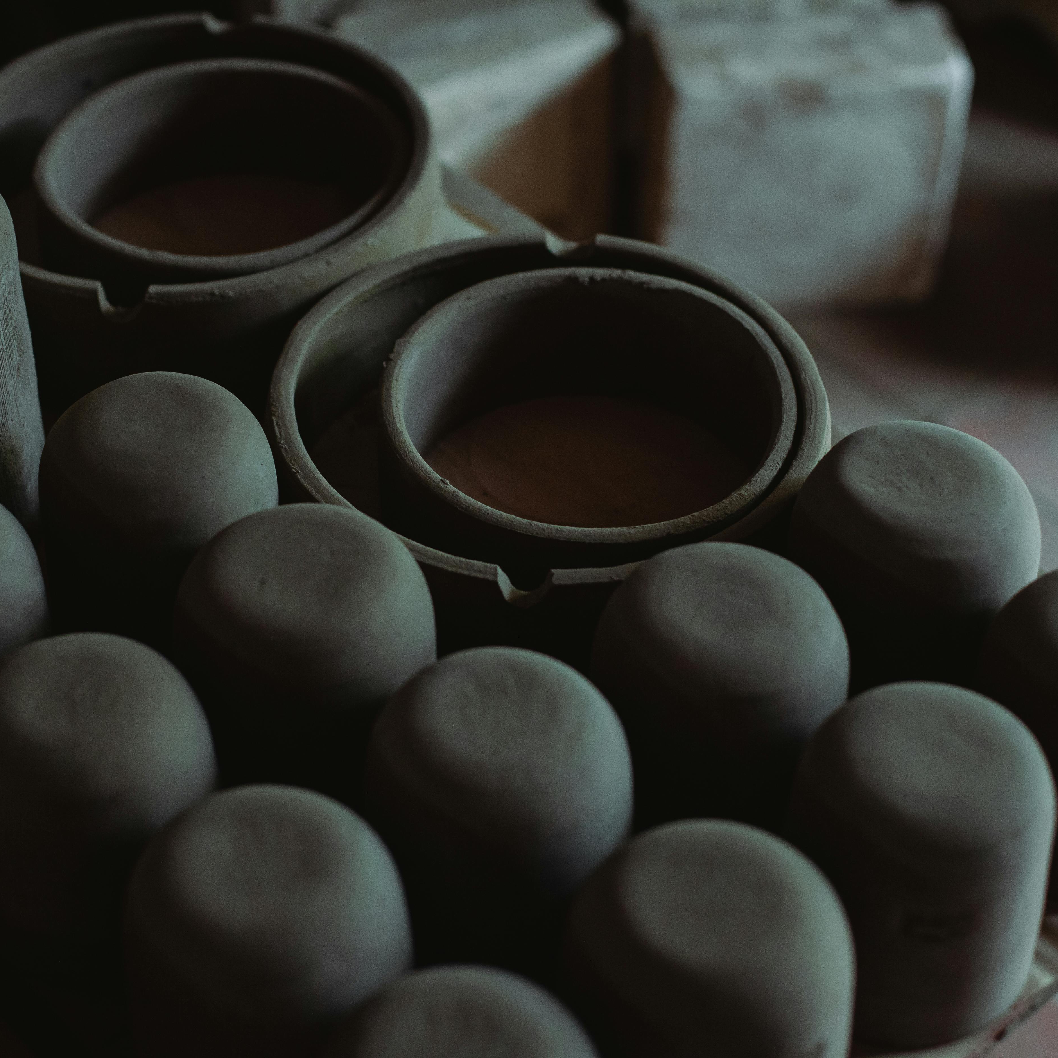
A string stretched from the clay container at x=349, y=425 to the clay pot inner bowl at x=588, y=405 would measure 3.1 inches.
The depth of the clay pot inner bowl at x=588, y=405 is 29.5 inches.
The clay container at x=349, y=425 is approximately 6.7 inches in width.
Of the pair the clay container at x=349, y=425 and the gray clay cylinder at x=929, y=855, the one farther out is the clay container.
